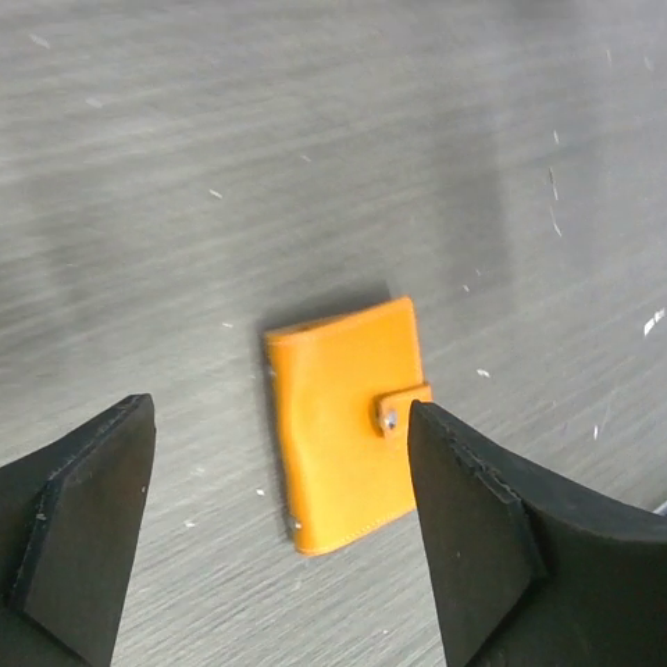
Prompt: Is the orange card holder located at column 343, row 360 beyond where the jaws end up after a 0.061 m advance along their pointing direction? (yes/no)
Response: yes

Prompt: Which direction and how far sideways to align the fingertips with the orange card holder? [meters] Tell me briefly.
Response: Should be 0.027 m to the right.

